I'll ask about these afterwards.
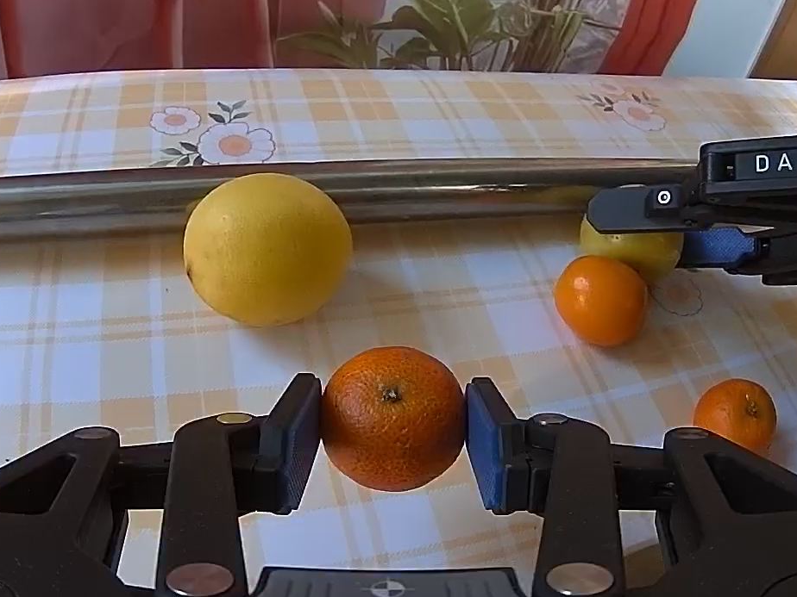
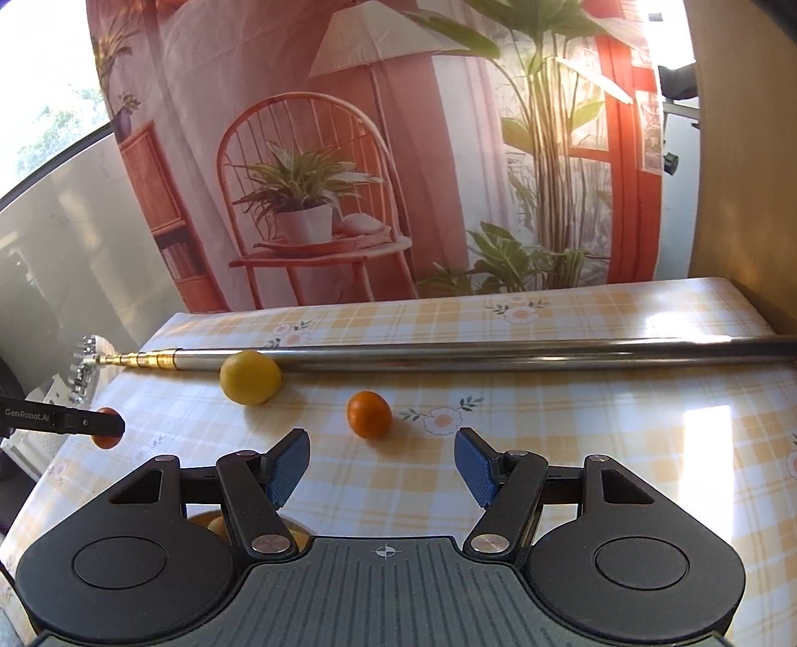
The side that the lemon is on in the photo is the left.
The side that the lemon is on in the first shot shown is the left.
